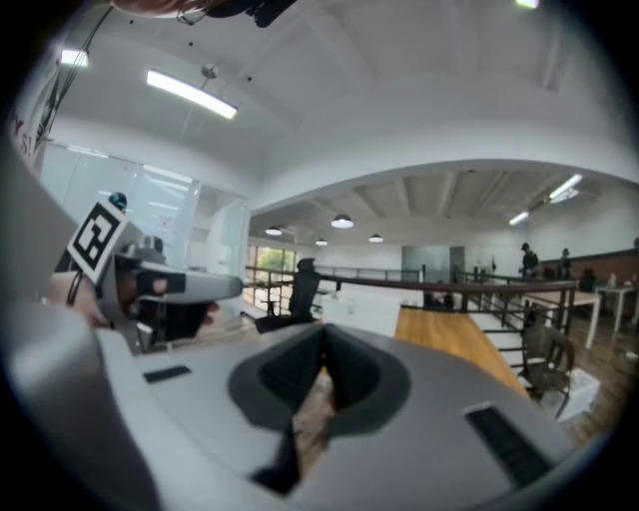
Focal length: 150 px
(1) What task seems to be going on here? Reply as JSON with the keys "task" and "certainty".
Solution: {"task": "someone seems to be handling or demonstrating hand-held grippers in a large indoor room, but no specific manipulation task is clear", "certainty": "low"}
(2) Quick one: depth of the spot at pixel column 269, row 198?
Solution: The spot at pixel column 269, row 198 sits 2.72 m from the camera.
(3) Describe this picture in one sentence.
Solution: A fisheye view over a grey gripper with dark jaws shows a bright white room with ceiling lights, railings, a wooden surface, tables and a few people in the background, with another device bearing a black-and-white square marker on the left.
(4) Who's farther from the camera here, the spot at pixel column 238, row 180 or the spot at pixel column 432, row 166?
Solution: Seen from the camera, of the spot at pixel column 238, row 180 and the spot at pixel column 432, row 166 the further one is the spot at pixel column 238, row 180.
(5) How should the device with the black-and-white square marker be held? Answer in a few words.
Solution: By its body, keeping the marker uncovered.
(6) I want to know how far the spot at pixel column 360, row 311 is from the camera.
Solution: From the lens, the spot at pixel column 360, row 311 is about 0.61 m away.
(7) What distance is there between the spot at pixel column 360, row 311 and the spot at pixel column 337, row 140?
Solution: The direct distance between the spot at pixel column 360, row 311 and the spot at pixel column 337, row 140 works out to 2.35 m.
